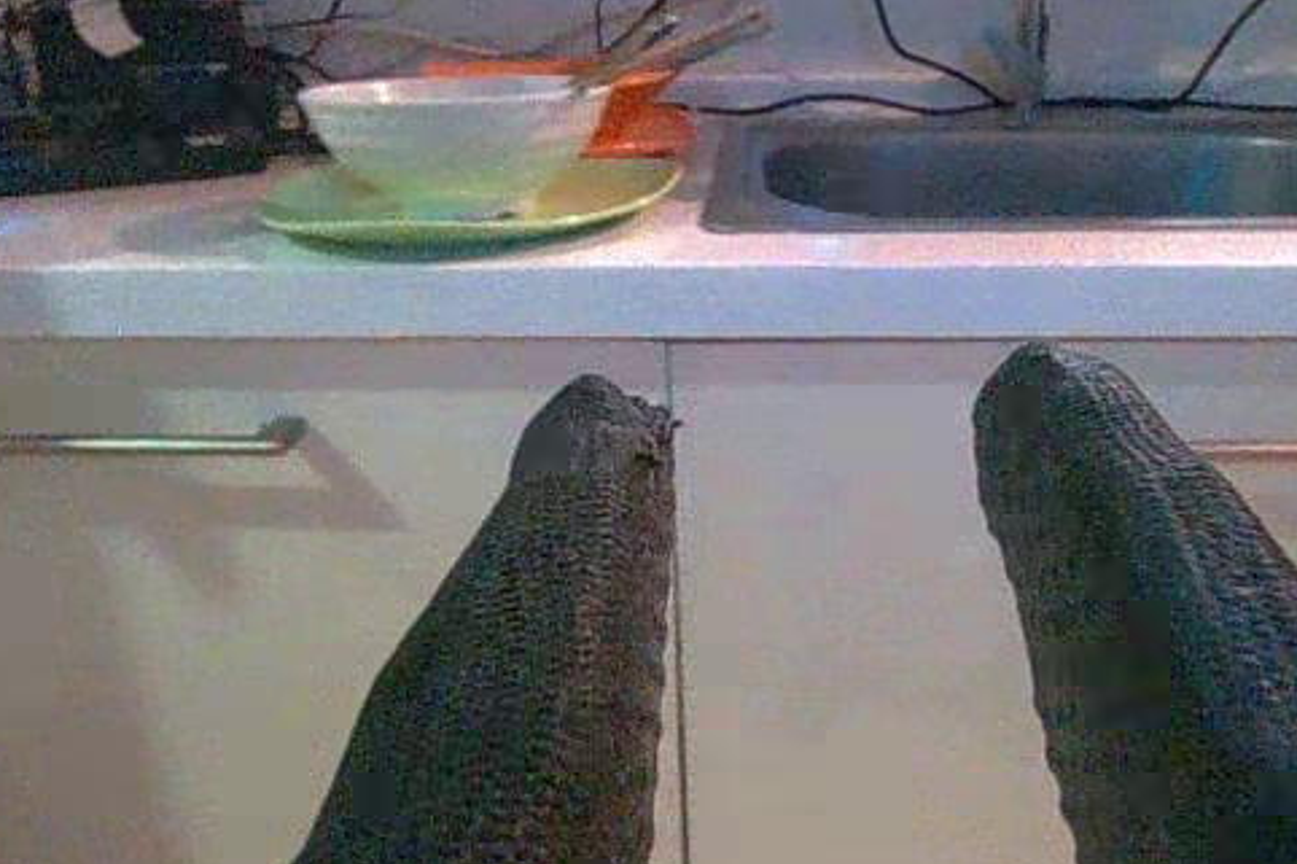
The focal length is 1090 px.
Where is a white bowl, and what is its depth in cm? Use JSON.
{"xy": [474, 154], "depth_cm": 50.7}
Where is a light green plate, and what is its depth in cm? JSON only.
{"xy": [324, 205], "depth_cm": 54.3}
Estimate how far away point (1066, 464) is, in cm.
8.5
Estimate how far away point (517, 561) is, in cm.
7.2
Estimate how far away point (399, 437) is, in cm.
52.3
